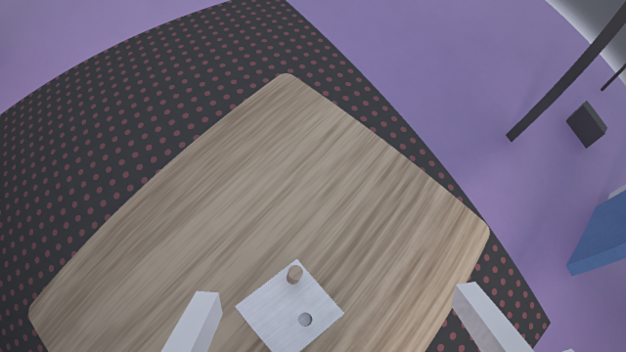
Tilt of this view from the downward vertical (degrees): 27°
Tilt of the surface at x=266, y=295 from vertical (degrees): 90°
